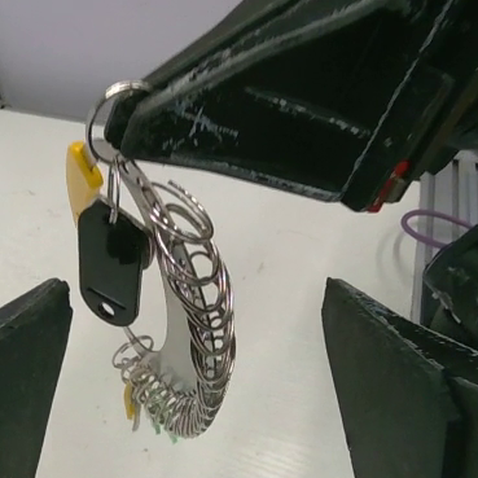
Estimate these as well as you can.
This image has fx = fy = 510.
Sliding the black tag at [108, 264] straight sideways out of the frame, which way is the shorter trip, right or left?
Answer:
left
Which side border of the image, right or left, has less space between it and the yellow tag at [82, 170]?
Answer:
left
